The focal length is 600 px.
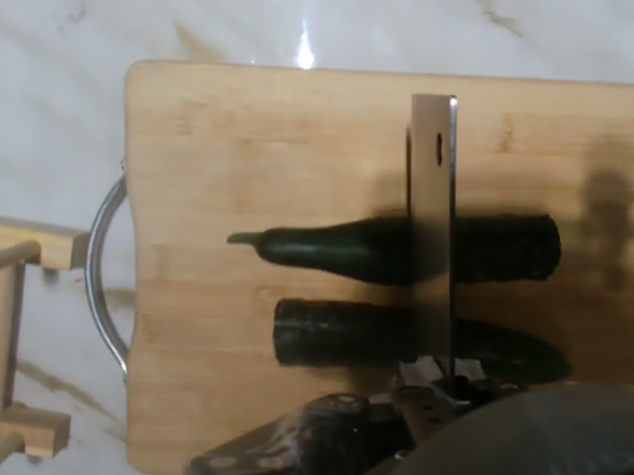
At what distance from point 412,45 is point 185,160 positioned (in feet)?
0.460

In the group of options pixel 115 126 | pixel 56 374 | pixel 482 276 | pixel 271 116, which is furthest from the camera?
pixel 56 374

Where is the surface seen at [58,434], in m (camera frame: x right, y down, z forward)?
(-0.151, 0.116, 0.357)

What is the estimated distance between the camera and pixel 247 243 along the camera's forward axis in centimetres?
33.1

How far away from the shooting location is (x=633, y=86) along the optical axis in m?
0.314

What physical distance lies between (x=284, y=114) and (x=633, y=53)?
19.6cm

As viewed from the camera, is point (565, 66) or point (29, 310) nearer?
point (565, 66)

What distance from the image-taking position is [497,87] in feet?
1.033

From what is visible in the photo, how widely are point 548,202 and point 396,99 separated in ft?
0.328

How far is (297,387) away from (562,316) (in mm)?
155

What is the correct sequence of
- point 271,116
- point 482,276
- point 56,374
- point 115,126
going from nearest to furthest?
point 482,276 < point 271,116 < point 115,126 < point 56,374

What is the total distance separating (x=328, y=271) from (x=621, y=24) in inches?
8.34

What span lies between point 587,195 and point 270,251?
0.174 m

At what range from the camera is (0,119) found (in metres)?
0.345

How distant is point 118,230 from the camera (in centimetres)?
35.0

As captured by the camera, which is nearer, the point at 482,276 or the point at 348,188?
the point at 482,276

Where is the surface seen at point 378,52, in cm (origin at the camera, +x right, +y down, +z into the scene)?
(3.4, -10.3, 33.3)

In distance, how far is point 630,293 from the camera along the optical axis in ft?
1.082

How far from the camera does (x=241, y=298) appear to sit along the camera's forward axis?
33.6cm

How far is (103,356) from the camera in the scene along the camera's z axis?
36.2 centimetres

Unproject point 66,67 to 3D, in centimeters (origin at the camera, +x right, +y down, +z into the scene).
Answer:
(-13.9, -9.4, 34.0)

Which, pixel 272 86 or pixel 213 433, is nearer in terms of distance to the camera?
pixel 272 86

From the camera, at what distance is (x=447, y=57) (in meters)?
0.332
